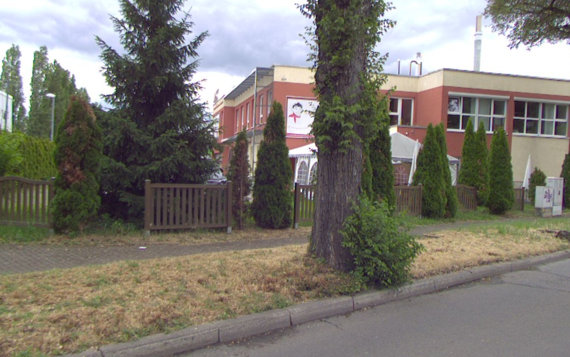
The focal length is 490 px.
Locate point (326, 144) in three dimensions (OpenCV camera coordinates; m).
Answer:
(0.55, -0.43, 6.61)

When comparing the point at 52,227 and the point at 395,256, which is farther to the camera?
the point at 52,227

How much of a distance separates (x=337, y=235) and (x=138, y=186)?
598 cm

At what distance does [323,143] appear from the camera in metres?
6.61

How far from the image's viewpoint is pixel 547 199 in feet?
68.8

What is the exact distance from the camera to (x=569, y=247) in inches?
450

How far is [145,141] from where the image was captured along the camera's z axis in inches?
428

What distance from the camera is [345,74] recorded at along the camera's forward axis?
257 inches

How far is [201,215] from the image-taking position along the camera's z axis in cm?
1051

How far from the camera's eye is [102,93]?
12221 millimetres

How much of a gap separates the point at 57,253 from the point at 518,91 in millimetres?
26932

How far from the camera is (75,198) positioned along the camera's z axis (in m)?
9.07

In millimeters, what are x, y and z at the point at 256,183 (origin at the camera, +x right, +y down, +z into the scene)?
(-688, 120, 11965)

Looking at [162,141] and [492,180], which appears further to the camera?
[492,180]

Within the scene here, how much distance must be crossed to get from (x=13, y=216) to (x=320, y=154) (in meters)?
6.66

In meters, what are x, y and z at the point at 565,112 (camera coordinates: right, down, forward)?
(16.28, -3.72, 29.89)

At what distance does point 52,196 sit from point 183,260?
13.5ft

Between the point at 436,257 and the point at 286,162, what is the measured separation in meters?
4.63

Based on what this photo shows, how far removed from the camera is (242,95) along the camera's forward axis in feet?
119

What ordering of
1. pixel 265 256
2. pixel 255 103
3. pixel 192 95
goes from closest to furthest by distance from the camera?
pixel 265 256
pixel 192 95
pixel 255 103

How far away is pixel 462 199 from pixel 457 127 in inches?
399

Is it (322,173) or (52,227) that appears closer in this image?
(322,173)

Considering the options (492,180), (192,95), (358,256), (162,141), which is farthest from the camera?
(492,180)
